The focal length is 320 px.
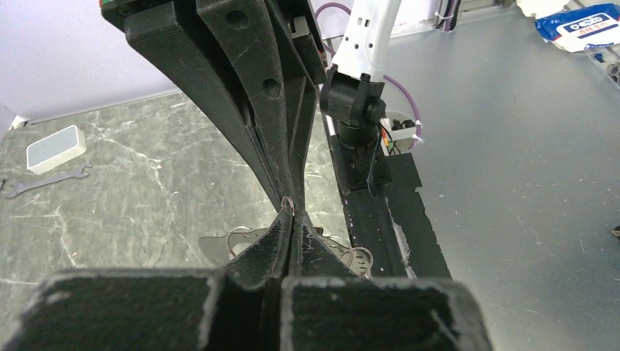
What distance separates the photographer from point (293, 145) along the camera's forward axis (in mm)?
172

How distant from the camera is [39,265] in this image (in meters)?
0.52

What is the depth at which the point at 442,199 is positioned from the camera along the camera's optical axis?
0.47 m

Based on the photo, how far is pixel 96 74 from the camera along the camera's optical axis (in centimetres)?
68.6

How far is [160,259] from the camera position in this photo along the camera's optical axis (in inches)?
19.32

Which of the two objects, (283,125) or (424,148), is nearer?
(283,125)

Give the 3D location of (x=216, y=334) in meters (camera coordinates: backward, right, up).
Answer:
(-0.034, -0.010, -0.017)

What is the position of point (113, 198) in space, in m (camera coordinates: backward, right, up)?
(-0.566, -0.353, -0.038)

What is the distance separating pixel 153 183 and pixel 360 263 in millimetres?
391

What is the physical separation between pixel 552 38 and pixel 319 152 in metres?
0.51

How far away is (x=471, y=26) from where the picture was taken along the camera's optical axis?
2.191 feet

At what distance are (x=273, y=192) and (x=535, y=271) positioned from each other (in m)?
0.41

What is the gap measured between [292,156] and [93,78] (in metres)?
0.73

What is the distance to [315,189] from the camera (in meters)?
0.52

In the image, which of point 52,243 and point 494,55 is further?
point 494,55

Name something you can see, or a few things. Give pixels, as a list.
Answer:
- thin metal keyring (287,202)

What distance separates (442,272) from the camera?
41.9 cm

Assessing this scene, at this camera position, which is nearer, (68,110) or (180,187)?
(180,187)
